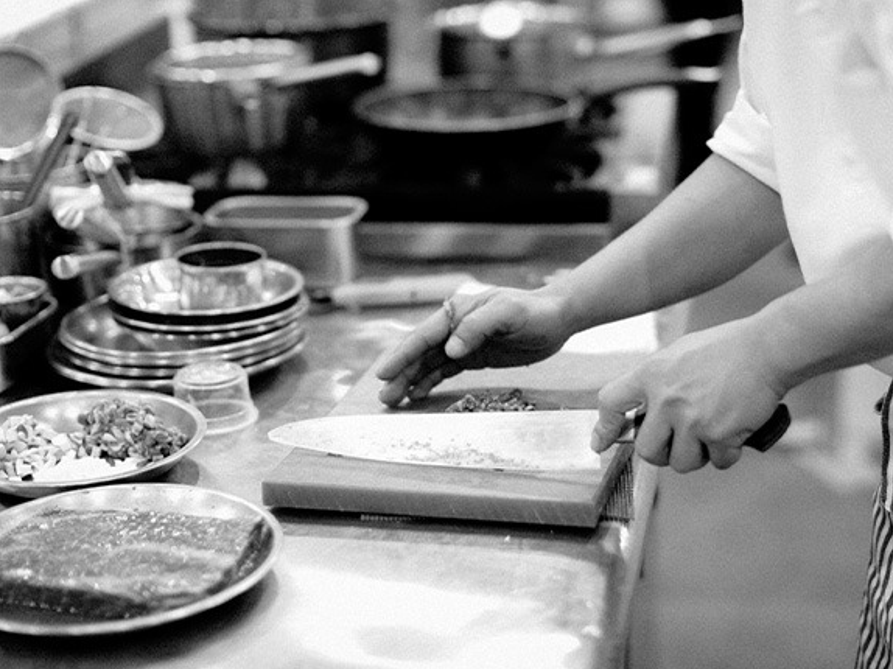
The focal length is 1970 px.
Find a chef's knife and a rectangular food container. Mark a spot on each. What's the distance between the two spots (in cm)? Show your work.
Chef's knife: pixel (473, 437), depth ~ 146.6 cm
Rectangular food container: pixel (294, 232), depth ~ 186.9 cm
Offset across the image ~ 24.6 cm
Depth offset = 186.9 - 146.6 = 40.3 cm
Total distance = sqrt(offset across the image**2 + depth offset**2) = sqrt(24.6**2 + 40.3**2) = 47.2 cm
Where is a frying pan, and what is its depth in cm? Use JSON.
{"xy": [493, 111], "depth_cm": 221.5}
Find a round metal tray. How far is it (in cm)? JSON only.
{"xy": [100, 503], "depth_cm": 140.5}
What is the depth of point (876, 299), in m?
1.25
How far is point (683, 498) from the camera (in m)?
2.84
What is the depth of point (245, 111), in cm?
202.3
